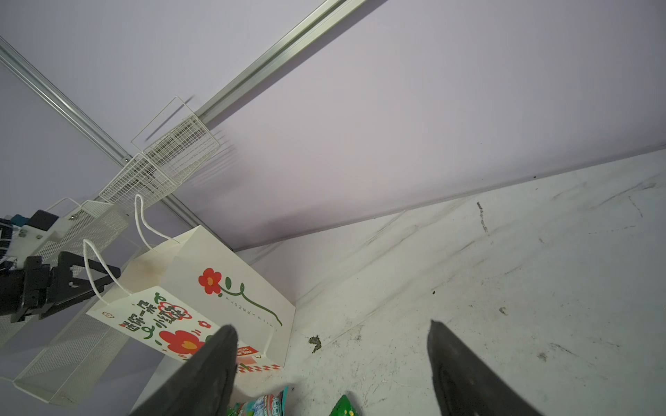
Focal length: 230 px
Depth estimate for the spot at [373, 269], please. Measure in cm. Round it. 47 centimetres
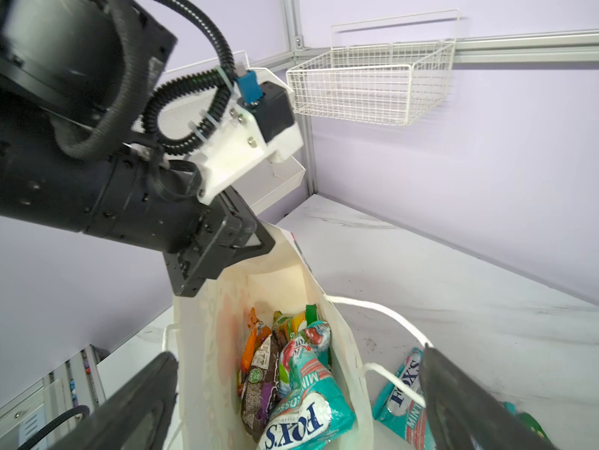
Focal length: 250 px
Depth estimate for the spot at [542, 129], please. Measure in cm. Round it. 42 centimetres
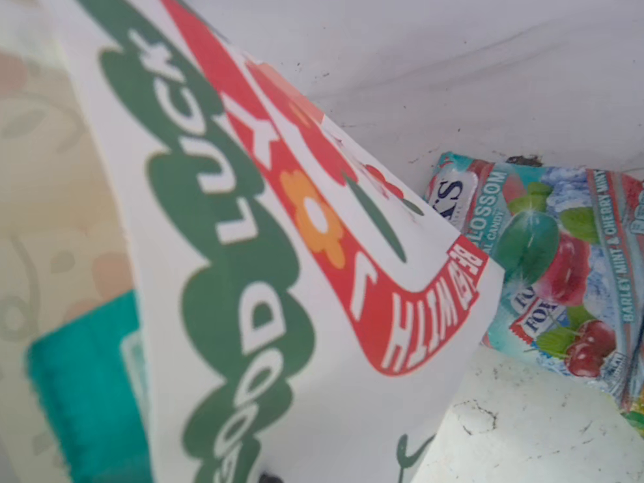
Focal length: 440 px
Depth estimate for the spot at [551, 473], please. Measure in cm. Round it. 29 centimetres
